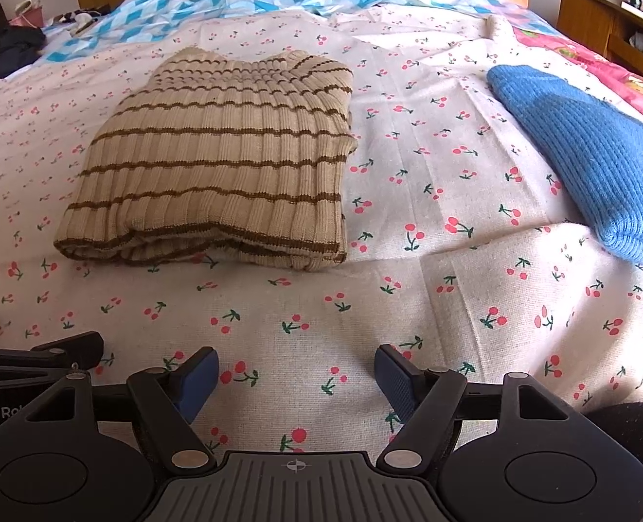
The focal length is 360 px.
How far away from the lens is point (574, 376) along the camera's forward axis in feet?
0.481

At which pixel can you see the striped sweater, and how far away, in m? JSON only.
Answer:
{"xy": [219, 168], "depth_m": 0.200}

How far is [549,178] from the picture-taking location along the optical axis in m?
0.230

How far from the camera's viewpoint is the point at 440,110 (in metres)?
0.290

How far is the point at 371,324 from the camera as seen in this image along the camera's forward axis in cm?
17.2

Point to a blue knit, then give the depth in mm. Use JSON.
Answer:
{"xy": [598, 172], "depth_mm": 185}

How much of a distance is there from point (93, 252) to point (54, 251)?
0.157 ft

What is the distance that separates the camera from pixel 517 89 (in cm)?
28.8

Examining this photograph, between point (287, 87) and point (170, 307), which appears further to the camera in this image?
point (287, 87)

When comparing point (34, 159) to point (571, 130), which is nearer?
point (571, 130)

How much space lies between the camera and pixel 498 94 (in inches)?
12.16

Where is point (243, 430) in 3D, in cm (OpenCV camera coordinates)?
(-3.2, 7.1, 13.8)

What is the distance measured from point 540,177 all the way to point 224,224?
0.220 m

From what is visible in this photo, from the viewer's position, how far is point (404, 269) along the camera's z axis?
0.201 metres

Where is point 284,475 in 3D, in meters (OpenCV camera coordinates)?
(-0.006, 0.036, 0.053)

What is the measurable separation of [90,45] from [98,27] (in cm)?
37.9

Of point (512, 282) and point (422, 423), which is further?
point (512, 282)

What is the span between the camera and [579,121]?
21.3 centimetres

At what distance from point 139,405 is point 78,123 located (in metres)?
0.403
